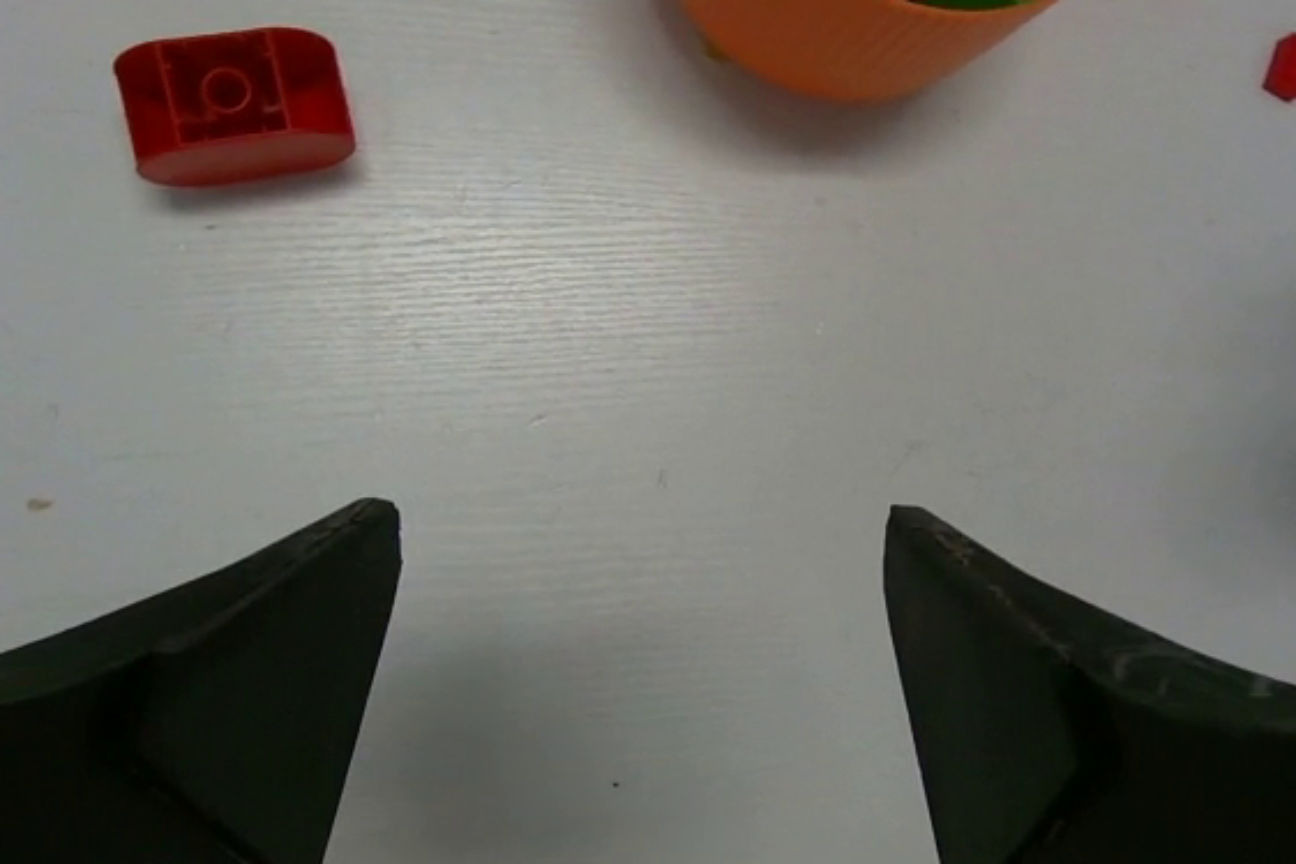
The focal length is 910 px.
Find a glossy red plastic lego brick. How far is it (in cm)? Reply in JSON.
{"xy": [222, 109], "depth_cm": 25.9}
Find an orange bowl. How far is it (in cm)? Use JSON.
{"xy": [787, 17], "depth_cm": 27.1}
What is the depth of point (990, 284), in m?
0.362
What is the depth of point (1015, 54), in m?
0.369
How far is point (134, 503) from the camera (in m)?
0.288
